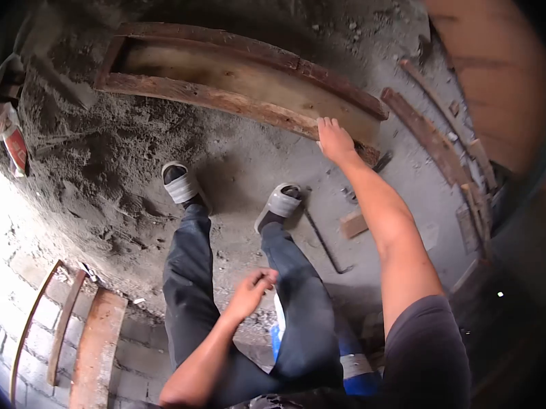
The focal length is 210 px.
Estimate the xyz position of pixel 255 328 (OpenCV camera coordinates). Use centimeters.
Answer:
(-11.7, 86.4, 127.4)

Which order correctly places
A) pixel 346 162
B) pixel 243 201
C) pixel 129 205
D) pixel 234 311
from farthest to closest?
pixel 243 201 > pixel 129 205 > pixel 346 162 > pixel 234 311

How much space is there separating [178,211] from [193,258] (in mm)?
338

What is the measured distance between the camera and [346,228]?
100.4 cm

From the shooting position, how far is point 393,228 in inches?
10.93

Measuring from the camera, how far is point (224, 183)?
2.578 feet

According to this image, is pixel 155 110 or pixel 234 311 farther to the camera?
pixel 155 110

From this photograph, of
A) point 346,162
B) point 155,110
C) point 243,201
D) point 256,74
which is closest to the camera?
point 346,162

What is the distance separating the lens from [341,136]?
0.472m

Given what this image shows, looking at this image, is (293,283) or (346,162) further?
(293,283)

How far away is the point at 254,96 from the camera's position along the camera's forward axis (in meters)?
0.516

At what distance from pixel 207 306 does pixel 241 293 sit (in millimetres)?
107

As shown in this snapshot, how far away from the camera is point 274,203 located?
2.572 feet

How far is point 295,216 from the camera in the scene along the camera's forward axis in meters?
0.902

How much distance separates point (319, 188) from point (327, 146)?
1.355 ft

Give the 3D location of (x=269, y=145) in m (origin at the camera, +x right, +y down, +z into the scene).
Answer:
(-0.013, -0.220, 0.757)

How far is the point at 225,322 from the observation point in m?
0.339

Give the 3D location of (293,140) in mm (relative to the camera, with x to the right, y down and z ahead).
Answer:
(79, -243, 766)

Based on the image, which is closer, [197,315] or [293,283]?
[197,315]

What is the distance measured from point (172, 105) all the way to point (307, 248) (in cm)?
87.6

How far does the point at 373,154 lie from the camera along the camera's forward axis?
58.7 centimetres

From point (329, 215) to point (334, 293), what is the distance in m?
0.628

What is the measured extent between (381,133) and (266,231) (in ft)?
2.196
